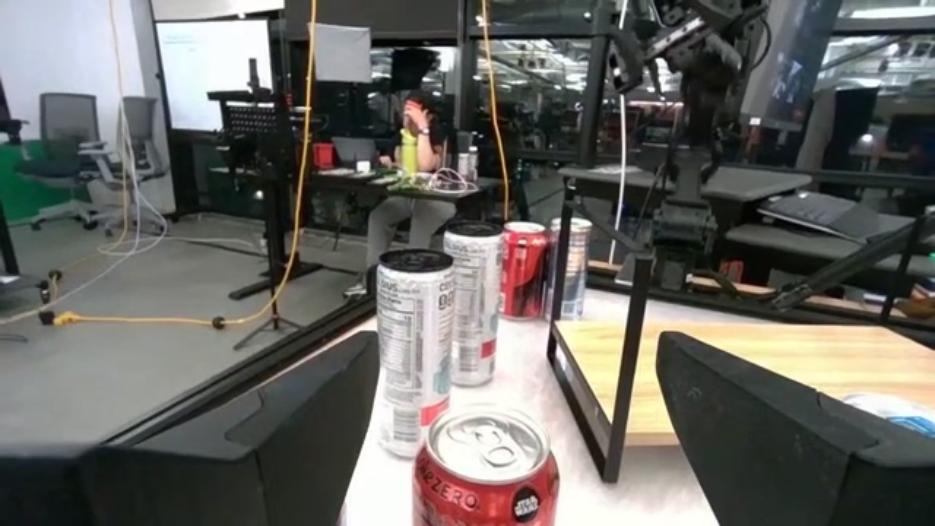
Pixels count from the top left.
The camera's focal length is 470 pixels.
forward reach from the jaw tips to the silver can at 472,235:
32.6 centimetres.
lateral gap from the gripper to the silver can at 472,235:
1.1 centimetres left.
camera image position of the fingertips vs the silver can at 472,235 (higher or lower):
Lower.
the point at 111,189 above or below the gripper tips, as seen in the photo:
Above.
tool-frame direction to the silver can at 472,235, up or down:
Down.
